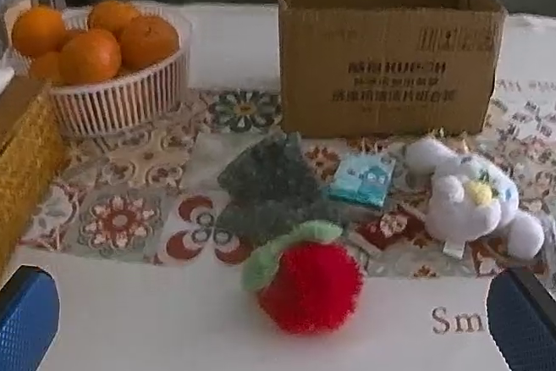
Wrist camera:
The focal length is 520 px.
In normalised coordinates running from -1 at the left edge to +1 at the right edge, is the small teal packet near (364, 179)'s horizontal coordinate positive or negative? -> Positive
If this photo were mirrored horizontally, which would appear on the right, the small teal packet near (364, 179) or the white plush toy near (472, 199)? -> The small teal packet
